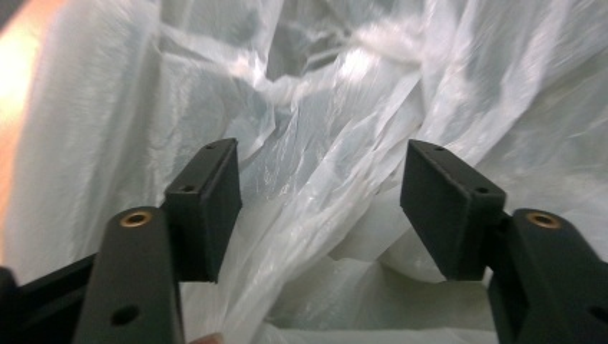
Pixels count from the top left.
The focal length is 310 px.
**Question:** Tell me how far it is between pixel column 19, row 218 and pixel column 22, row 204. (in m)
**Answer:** About 0.013 m

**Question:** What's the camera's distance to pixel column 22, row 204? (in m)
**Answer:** About 0.275 m

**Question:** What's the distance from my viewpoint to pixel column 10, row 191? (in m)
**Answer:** About 0.281 m

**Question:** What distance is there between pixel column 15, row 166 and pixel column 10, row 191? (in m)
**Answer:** About 0.024 m

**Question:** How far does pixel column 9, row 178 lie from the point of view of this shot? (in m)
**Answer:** About 0.291 m

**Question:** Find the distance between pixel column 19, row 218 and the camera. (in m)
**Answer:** About 0.270 m

